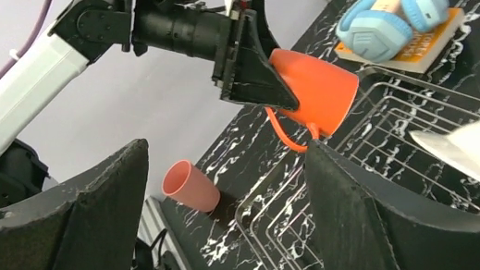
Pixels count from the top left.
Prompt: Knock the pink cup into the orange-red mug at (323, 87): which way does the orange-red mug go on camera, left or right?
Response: Right.

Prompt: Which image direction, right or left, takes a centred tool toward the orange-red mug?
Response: Right.

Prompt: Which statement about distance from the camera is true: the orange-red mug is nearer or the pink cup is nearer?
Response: The orange-red mug is nearer.

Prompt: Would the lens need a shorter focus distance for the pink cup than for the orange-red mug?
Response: No.

